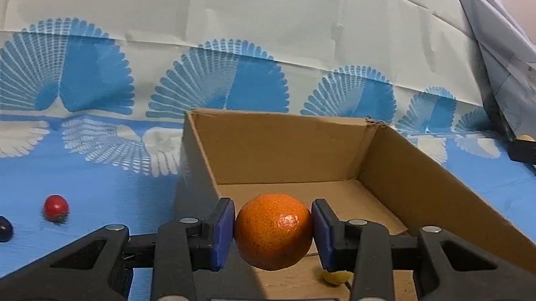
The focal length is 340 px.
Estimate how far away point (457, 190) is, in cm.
35.9
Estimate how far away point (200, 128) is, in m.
0.384
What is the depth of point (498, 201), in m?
0.612
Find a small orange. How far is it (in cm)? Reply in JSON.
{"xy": [273, 228], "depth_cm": 13.2}
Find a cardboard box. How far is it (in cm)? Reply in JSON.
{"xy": [356, 164], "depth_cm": 51.1}
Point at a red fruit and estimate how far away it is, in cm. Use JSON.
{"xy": [55, 205], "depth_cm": 32.0}
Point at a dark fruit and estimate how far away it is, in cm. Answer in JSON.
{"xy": [2, 230], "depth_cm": 26.0}
